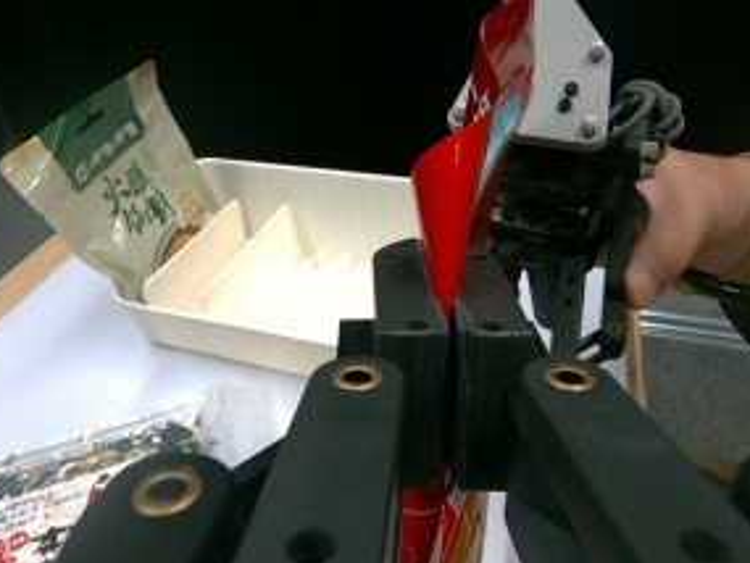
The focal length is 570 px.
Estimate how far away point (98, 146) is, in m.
0.38
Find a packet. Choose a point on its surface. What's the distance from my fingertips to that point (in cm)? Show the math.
Where the fingertips would meet: pixel (416, 291), depth ≈ 10.8 cm
Packet: pixel (103, 172), depth ≈ 39.2 cm
Forward = object depth - fingertip depth = 39.2 - 10.8 = 28.4 cm
Right of the fingertips ≈ -20.3 cm
Down from the fingertips ≈ -9.5 cm
Distance = √(forward² + right² + down²) = √(28.4² + (-20.3)² + (-9.5)²) = 36.2 cm
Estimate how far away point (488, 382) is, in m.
0.09
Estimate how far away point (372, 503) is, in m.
0.06
